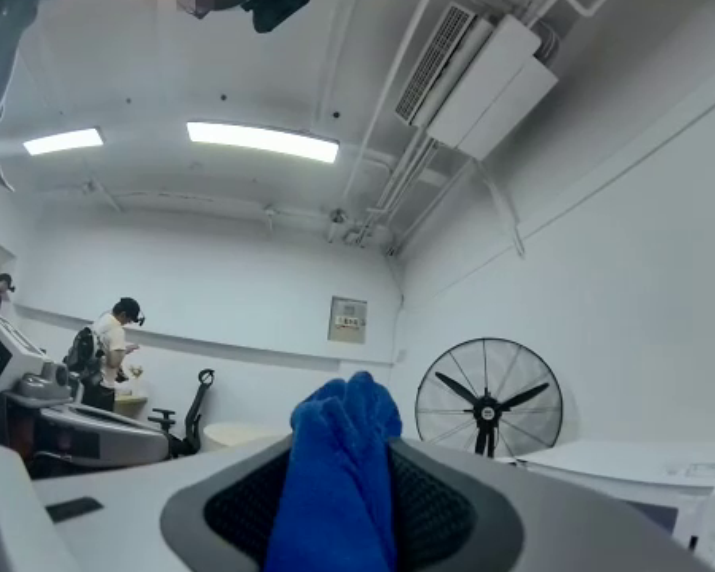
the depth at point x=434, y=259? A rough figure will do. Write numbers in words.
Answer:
two hundred fifty-five centimetres
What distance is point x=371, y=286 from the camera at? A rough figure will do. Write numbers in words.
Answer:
three hundred eleven centimetres
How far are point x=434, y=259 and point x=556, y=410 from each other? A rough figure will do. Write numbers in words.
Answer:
one hundred eighty-eight centimetres
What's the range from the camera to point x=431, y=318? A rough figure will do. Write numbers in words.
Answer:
two hundred thirty-eight centimetres
